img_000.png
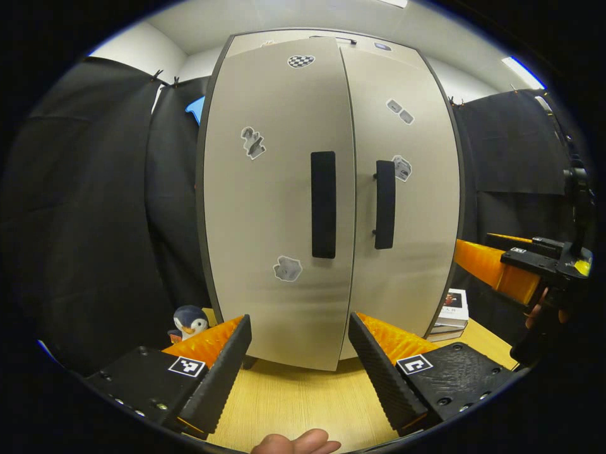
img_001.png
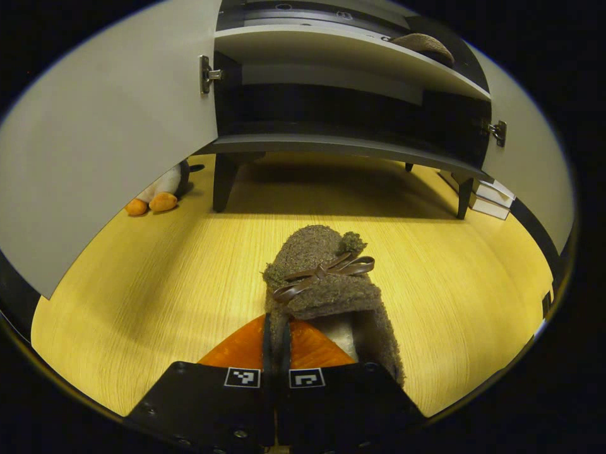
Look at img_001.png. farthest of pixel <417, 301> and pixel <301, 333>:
pixel <417, 301>
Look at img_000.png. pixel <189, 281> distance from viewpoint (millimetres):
694
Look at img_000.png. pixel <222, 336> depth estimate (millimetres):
100
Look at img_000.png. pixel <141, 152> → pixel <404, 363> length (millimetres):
866
